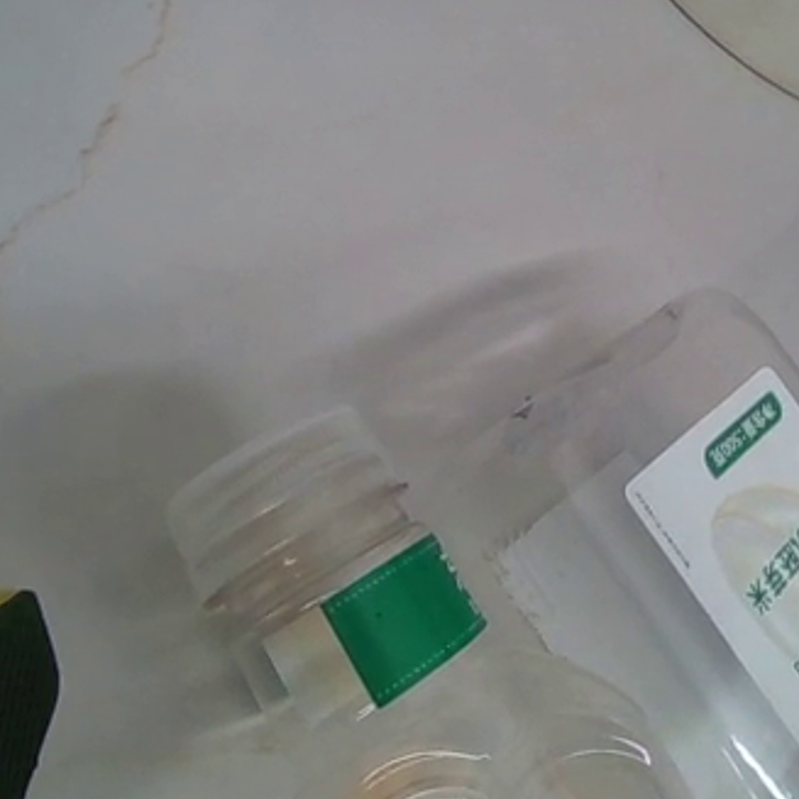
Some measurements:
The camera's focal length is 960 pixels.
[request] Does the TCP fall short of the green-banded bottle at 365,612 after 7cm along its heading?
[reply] no
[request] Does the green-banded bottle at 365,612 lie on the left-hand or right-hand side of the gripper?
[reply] left
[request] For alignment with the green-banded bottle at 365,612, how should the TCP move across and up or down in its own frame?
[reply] left: 2.5cm and down: 4.2cm
